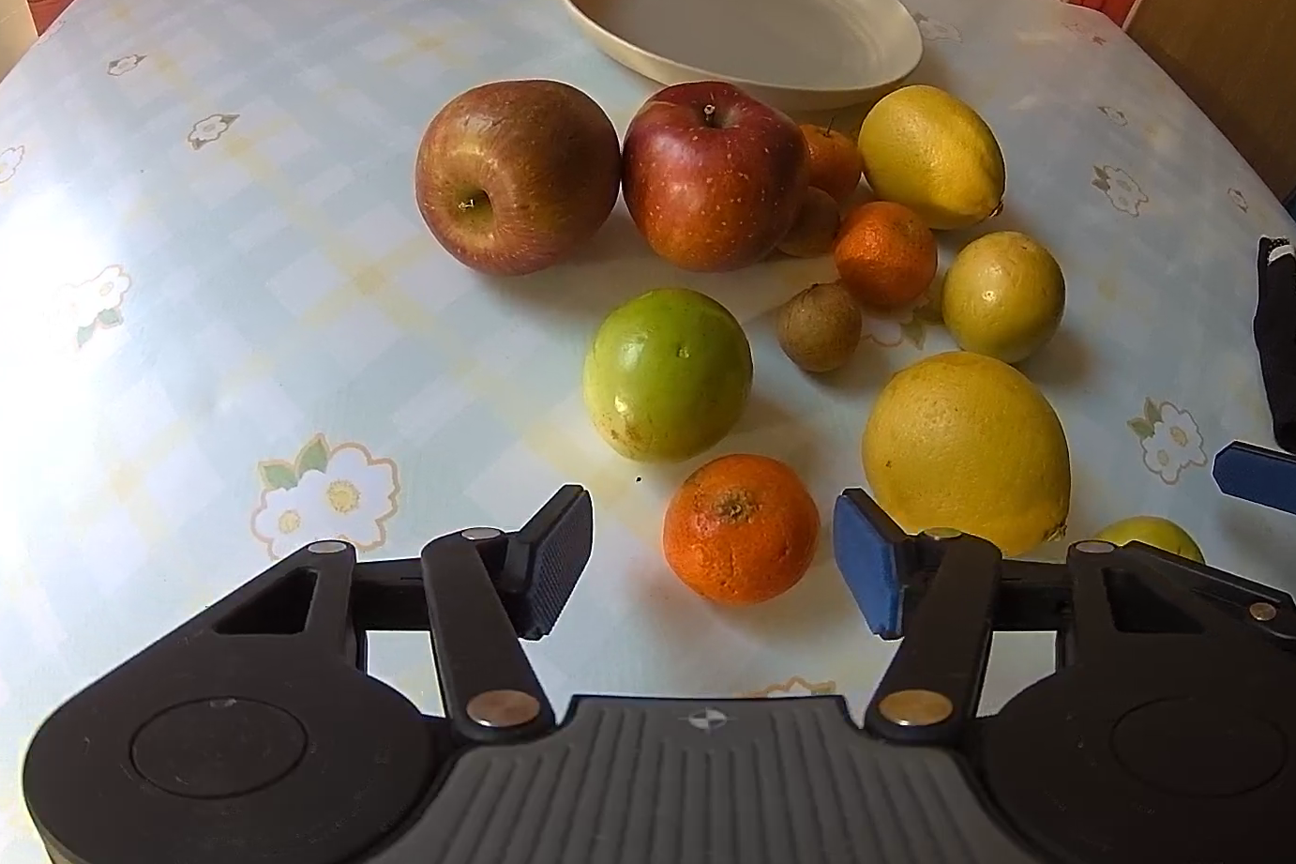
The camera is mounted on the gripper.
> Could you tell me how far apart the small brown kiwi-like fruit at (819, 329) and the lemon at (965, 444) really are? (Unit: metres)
0.064 metres
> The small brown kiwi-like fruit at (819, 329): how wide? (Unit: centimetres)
2.9 centimetres
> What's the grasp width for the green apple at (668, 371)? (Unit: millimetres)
45 millimetres
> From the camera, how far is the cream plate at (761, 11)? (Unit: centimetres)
36.6 centimetres
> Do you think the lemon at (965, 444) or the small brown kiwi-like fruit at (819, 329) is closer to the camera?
the lemon
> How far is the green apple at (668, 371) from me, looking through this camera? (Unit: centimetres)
17.4 centimetres
